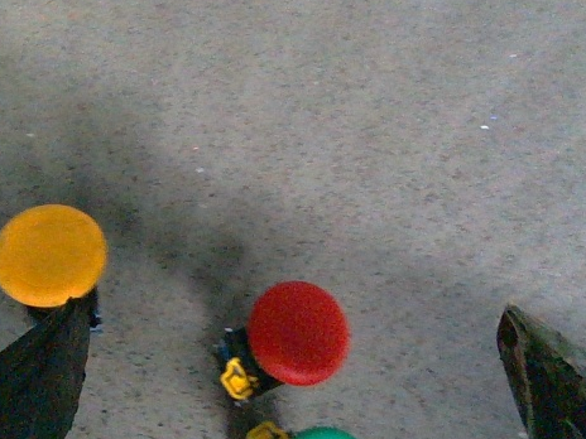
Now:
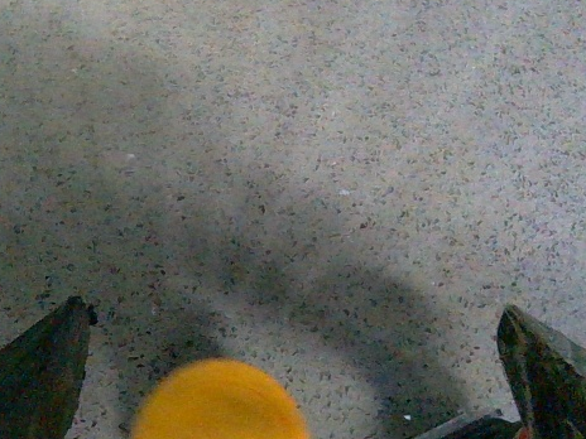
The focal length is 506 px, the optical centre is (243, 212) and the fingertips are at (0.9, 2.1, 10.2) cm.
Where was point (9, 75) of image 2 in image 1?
out of view
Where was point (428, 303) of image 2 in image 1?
[255, 252]
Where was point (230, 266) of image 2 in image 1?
[105, 220]
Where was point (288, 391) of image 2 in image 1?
[139, 309]
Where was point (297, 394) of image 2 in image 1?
[146, 311]
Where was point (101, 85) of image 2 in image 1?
[13, 79]
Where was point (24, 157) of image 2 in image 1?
out of view
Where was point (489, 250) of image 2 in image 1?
[306, 216]
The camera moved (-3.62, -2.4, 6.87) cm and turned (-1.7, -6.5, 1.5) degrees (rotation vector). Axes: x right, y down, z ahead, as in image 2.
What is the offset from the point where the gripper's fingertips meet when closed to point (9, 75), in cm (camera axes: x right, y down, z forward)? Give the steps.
In image 1: out of view, so can't triangulate
Depth by eye ≈ 23.2 cm
Right of the camera = (x - centre x) × depth / focal length = (9 - 243) × 23.2 / 506 = -10.7 cm
Down from the camera = (y - centre y) × depth / focal length = (75 - 212) × 23.2 / 506 = -6.3 cm
Offset = (right, down, depth) - fingertips = (-10.7, -6.3, 23.2) - (0.9, 2.1, 10.2) = (-11.6, -8.4, 13.0) cm
If I closed now, would that point be between the fingertips? no
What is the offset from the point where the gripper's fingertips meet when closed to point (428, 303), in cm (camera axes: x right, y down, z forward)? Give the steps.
In image 1: (255, 252)
Lens distortion: small
Without the rotation = (255, 252) rotated by (1.7, 6.5, -1.5) degrees = (314, 236)
Parallax in x = 314 - 428 = -114 px
Pixels from centre = 314 - 243 = 71 px
Depth = (focal length × move right - pixels from centre × move ahead) / parallax = (506 × (-3.62) - 71 × 6.87) / (-114) = (-1831.72 - 487.77) / (-114) = -2319.49 / (-114) = 20.3 cm
Right of the camera = (x - centre x) × depth / focal length = (428 - 243) × 20.3 / 506 = 7.4 cm
Down from the camera = (y - centre y) × depth / focal length = (303 - 212) × 20.3 / 506 = 3.7 cm
Offset = (right, down, depth) - fingertips = (7.4, 3.7, 20.3) - (0.9, 2.1, 10.2) = (6.5, 1.6, 10.1) cm
If I closed now, would that point be between the fingertips? no
